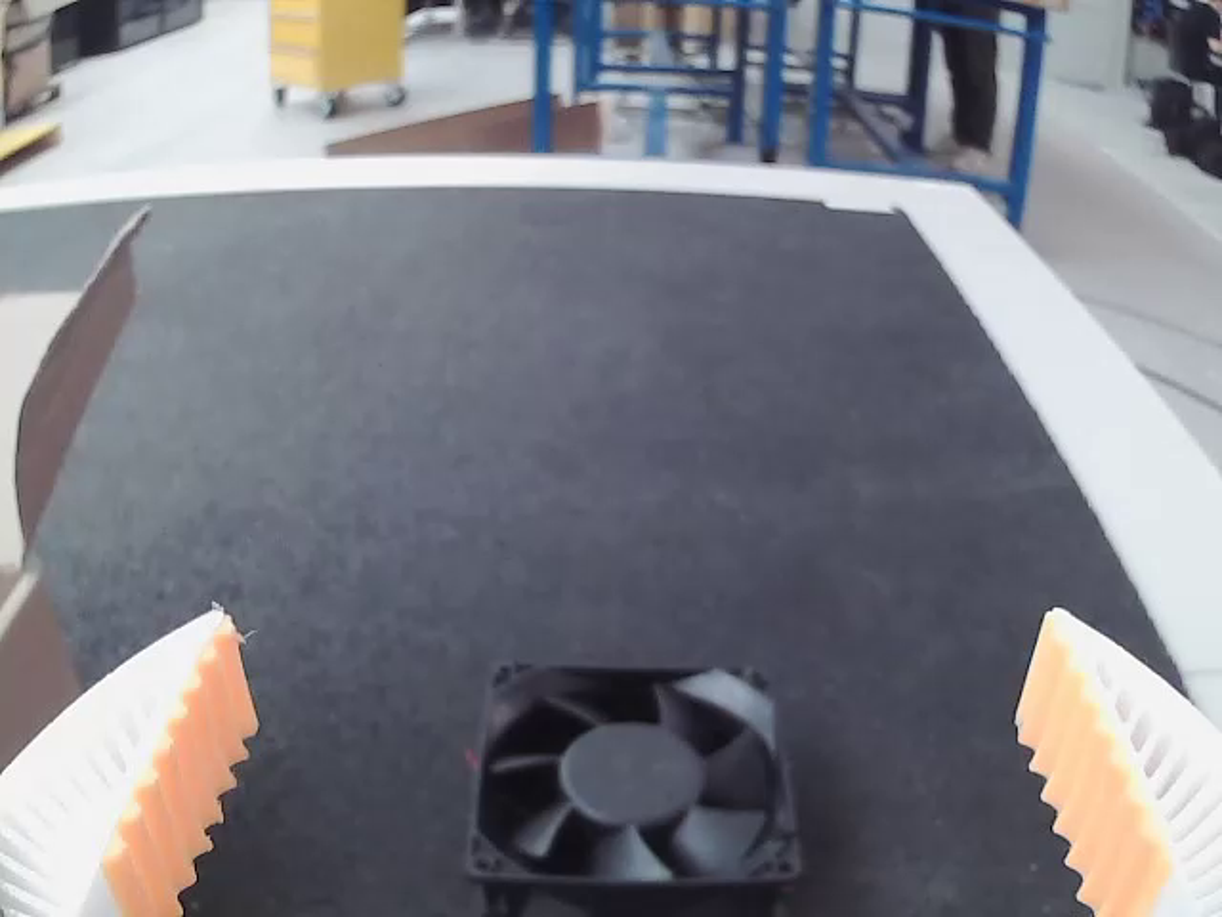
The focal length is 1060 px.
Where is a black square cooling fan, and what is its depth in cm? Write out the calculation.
Position in the image: (634, 788)
Edges: (476, 790), (791, 790)
Size in the image = 791 - 476 = 315 px
Physical size ≈ 9.3 cm
Distance from the camera = focal length · physical size / size in the image = 1060 · 9.3 / 315 = 31.3 cm
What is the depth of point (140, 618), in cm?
40.0
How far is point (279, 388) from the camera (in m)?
0.586
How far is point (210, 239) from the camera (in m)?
0.838
